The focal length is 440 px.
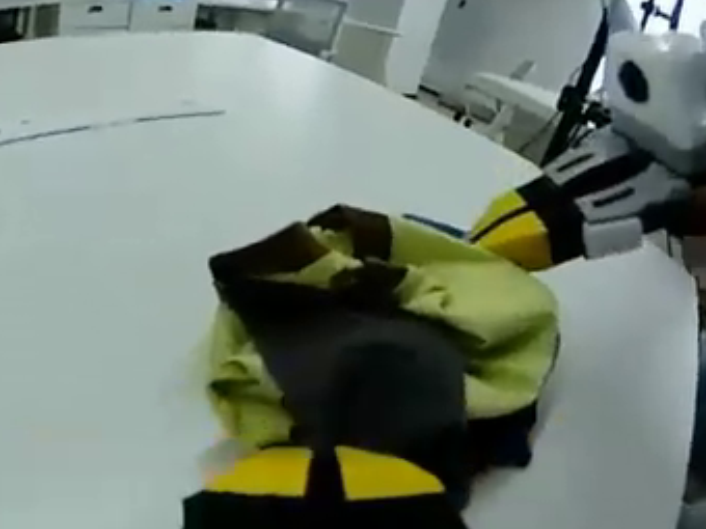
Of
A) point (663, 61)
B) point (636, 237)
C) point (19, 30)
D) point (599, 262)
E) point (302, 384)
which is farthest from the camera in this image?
point (19, 30)

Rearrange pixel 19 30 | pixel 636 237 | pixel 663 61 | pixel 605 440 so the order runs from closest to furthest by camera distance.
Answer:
1. pixel 663 61
2. pixel 636 237
3. pixel 605 440
4. pixel 19 30

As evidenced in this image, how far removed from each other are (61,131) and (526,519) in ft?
1.58

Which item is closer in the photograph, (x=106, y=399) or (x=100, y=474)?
(x=100, y=474)

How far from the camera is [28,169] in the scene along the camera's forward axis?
11.20 inches

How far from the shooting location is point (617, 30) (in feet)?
2.13

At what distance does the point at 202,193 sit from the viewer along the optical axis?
320 millimetres

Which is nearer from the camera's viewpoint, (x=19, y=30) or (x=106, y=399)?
(x=106, y=399)

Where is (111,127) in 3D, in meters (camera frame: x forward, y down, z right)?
(0.380, -0.140, -0.242)

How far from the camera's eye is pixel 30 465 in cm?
12.4

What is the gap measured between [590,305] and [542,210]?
0.19 meters

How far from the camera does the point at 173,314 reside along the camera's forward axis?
21.3cm

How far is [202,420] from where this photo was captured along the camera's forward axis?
0.560 feet

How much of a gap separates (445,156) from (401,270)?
0.41 meters

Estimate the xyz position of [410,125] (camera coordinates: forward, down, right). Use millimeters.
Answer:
(653, -215, 90)

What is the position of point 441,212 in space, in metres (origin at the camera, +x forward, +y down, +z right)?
(0.414, -0.050, 0.085)

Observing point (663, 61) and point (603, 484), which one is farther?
point (603, 484)

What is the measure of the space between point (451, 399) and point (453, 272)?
7.4cm

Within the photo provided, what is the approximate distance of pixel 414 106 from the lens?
77.1 centimetres

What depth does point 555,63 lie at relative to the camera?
407.9 centimetres

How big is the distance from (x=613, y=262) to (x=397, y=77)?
4.36m

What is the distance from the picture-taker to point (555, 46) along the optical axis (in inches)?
158.24

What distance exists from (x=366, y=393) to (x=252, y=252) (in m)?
0.08
